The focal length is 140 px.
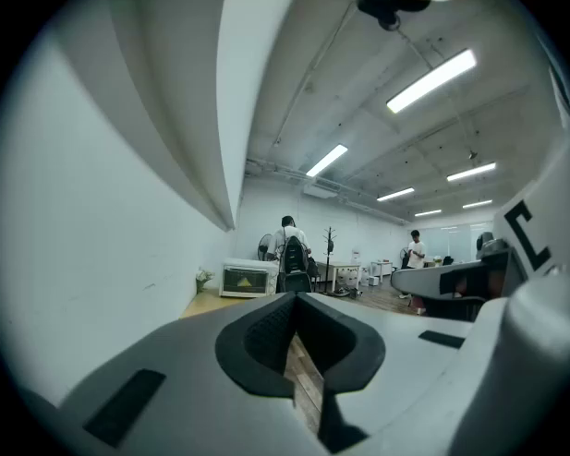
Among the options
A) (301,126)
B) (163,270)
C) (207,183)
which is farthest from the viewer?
(301,126)

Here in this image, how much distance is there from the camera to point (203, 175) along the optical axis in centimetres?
64.8

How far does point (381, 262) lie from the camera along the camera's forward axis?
4.487 m

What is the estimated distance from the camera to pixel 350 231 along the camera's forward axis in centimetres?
458.9

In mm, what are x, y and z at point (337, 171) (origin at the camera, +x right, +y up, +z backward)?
(1462, 1595, -3578)

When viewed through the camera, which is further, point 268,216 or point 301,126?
point 268,216

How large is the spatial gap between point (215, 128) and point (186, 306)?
2.966ft

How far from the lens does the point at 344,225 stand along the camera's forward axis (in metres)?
4.550

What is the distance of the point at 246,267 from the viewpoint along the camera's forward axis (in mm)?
987

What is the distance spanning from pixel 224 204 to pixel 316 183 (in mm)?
3030

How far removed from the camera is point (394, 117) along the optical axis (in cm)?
161.2

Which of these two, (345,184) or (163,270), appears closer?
(163,270)

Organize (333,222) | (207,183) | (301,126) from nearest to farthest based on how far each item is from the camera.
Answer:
(207,183)
(301,126)
(333,222)

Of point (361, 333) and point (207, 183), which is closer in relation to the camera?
point (361, 333)

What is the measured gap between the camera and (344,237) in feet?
14.690

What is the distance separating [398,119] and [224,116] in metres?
2.962

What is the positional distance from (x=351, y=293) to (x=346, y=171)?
3.251 m

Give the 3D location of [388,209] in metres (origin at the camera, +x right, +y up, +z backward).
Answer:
(4.185, 0.766, -4.814)

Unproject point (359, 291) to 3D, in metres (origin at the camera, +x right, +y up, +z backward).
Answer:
(1.928, -1.659, -3.168)

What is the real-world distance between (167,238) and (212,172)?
1.178 feet

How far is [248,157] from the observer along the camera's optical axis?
9.786ft

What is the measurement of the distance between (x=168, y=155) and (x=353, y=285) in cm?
457.1

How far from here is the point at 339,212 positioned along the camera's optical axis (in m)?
4.576
